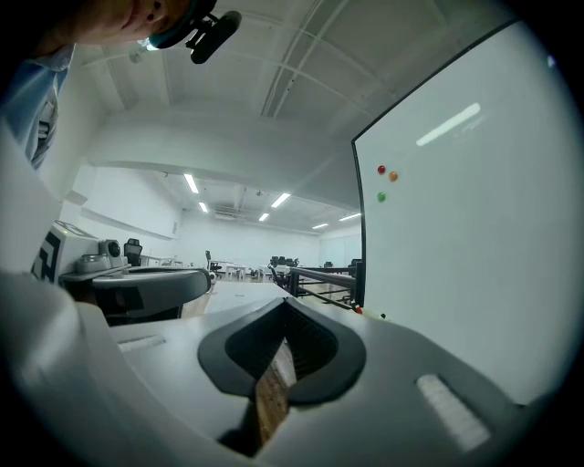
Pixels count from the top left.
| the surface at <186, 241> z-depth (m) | 5.11 |
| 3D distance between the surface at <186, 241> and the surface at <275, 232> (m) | 3.92 |
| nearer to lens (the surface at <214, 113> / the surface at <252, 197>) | surface at <214, 113> |
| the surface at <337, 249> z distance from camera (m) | 5.45 |
